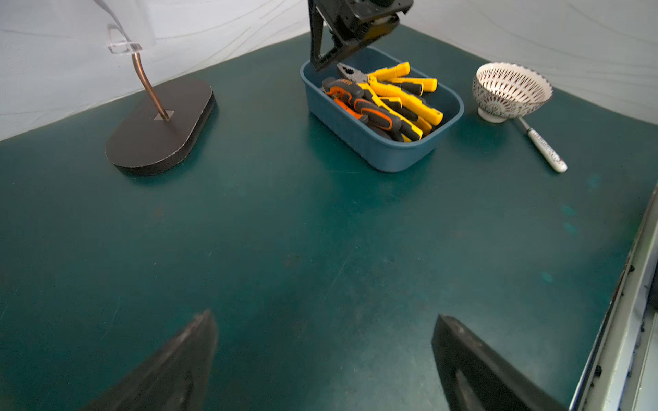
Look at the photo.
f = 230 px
### Camera-to-spot at pixel (586,309) range?
It's roughly 239 millimeters from the lens.

### For the log: distance between the spot at pixel (244,281) and the spot at pixel (390,306)?
Somewhere around 157 millimeters.

### How much further from the lens than the spot at pixel (519,369) is the spot at pixel (379,115)?
The spot at pixel (379,115) is farther by 99 millimeters.

### How far off is the spot at pixel (397,312) from the spot at pixel (519,369)?
Somewhere around 114 millimeters.

### What's the as-the-crow-flies distance from the spot at pixel (379,115) to the spot at pixel (488,329)?
Approximately 256 millimeters.

### Estimate how far from the lens the spot at pixel (397,312) is.
Its depth is about 237 millimeters.

